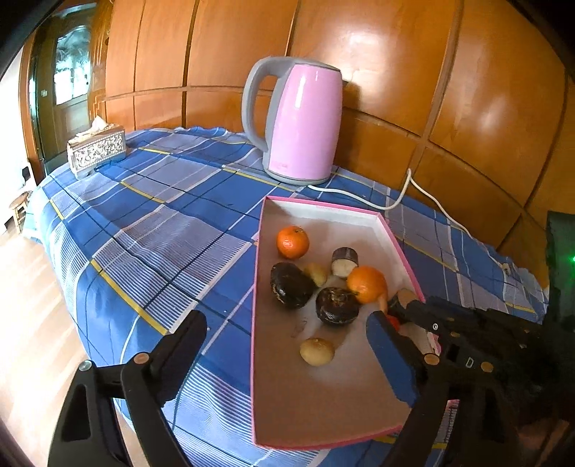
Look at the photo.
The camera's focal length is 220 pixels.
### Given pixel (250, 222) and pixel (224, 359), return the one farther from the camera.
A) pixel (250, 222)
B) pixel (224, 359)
A) pixel (250, 222)

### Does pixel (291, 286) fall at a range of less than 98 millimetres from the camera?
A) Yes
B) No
B) No

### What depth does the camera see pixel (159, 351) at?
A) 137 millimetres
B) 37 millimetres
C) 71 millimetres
C) 71 millimetres

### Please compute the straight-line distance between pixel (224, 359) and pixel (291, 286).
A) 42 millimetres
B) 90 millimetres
B) 90 millimetres

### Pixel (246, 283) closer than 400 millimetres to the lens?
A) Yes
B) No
A) Yes

